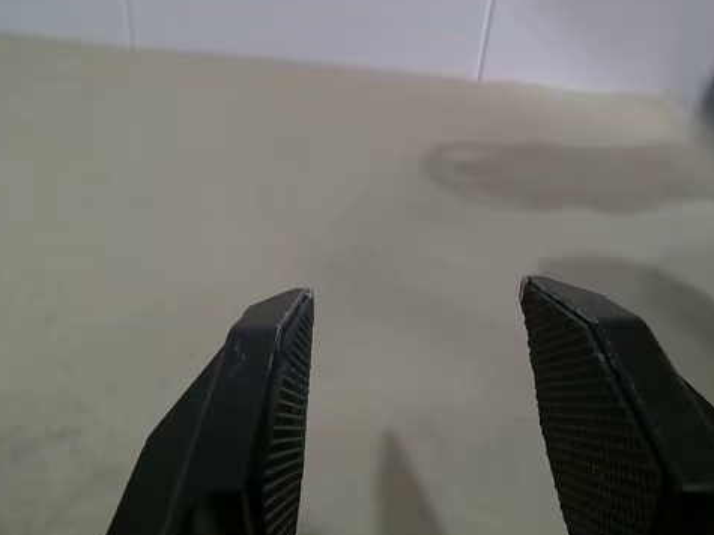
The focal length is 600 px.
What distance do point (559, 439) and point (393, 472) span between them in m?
0.116

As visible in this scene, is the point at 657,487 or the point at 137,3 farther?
the point at 137,3

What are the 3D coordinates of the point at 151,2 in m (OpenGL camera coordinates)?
(-0.203, 0.263, -0.580)

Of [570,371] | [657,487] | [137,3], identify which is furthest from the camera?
[137,3]

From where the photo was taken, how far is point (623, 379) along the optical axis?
69mm

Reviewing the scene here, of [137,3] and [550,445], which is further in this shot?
[137,3]

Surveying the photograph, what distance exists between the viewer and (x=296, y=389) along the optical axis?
0.082 meters

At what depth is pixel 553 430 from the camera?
0.090 meters

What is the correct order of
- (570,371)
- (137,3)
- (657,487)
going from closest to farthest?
1. (657,487)
2. (570,371)
3. (137,3)

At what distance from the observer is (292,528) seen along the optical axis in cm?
7.8

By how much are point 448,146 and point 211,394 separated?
43.0cm

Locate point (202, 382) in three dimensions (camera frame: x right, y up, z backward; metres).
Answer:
(-0.019, -0.014, -0.072)

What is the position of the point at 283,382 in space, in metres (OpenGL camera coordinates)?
(-0.009, -0.014, -0.075)

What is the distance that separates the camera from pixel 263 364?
73mm

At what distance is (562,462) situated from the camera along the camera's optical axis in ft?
0.283

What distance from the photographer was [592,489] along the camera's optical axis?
0.244 feet

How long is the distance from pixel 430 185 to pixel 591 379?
1.123 ft

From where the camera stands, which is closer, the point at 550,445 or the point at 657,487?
the point at 657,487

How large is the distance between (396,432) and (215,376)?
0.143 m

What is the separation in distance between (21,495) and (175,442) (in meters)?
0.150

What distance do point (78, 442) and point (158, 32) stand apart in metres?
0.508

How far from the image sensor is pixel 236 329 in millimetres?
80

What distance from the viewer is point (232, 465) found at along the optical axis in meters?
0.062
